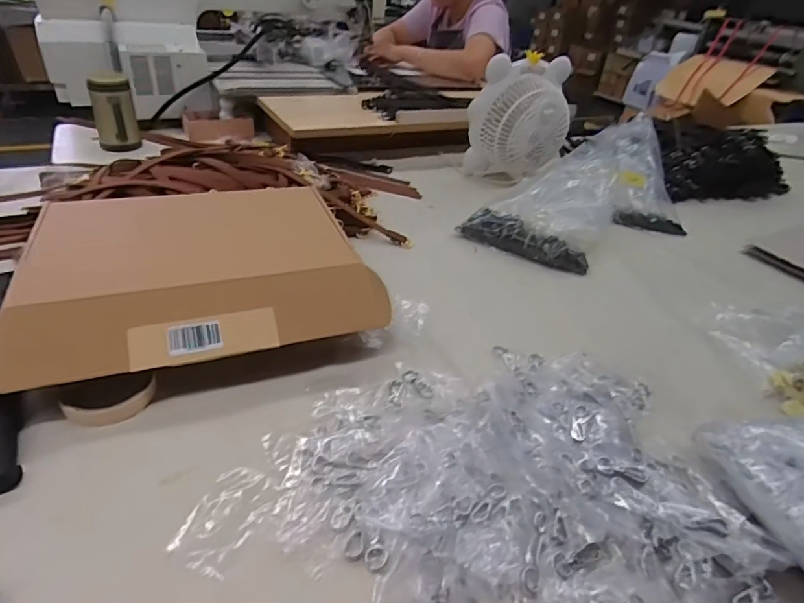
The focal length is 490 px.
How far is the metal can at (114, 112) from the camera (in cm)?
110.9
